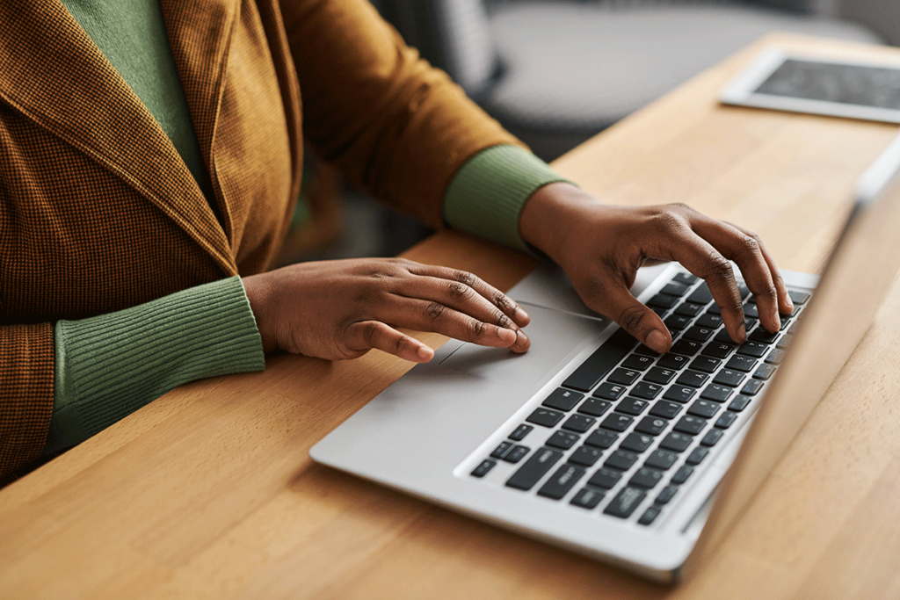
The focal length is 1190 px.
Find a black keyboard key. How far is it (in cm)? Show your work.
Position in the image: (601, 362)
Edges: (571, 387), (630, 335)
Span in the image = √((630 − 571)² + (387 − 335)²) = 79 px
Physical span ≈ 5.2 cm
Distance = focal length × physical span ÷ span in the image = 1190 × 5.2 ÷ 79 = 78.3 cm
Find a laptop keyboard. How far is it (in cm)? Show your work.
Position in the image: (643, 409)
Edges: (519, 490), (809, 293)
Span in the image = √((809 − 519)² + (490 − 293)²) = 351 px
Physical span ≈ 21.2 cm
Distance = focal length × physical span ÷ span in the image = 1190 × 21.2 ÷ 351 = 71.9 cm
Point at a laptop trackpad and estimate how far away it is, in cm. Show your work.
Position in the image: (540, 352)
Edges: (442, 367), (606, 324)
Span in the image = √((606 − 442)² + (367 − 324)²) = 170 px
Physical span ≈ 11.4 cm
Distance = focal length × physical span ÷ span in the image = 1190 × 11.4 ÷ 170 = 79.8 cm
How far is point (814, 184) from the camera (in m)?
1.030
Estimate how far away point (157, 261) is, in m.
0.885
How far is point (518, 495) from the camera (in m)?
0.671
